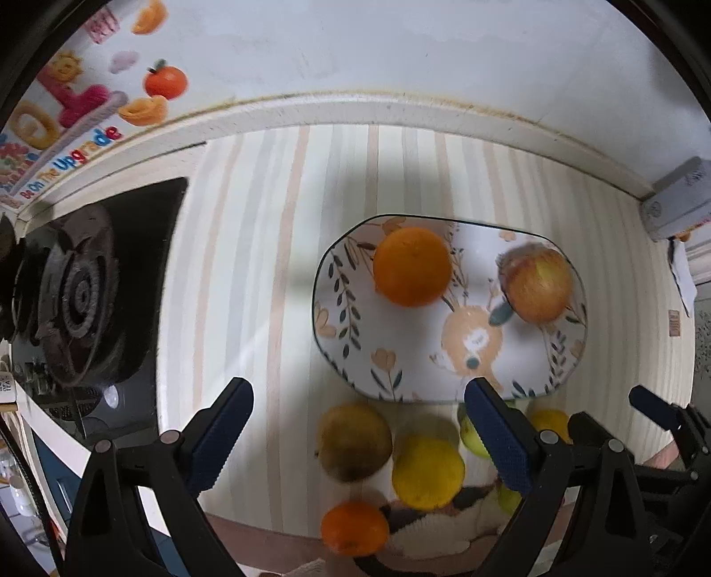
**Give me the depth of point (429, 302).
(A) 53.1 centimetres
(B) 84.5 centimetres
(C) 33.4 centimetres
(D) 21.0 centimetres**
(D)

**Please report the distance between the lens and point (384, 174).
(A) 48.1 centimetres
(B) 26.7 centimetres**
(B)

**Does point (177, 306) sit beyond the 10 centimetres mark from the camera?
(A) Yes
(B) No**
(A)

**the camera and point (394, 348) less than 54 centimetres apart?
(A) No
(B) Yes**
(B)

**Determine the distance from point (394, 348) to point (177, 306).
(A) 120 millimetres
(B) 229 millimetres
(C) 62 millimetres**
(B)

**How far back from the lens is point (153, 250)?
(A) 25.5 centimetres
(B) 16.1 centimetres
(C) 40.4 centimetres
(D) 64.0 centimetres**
(A)

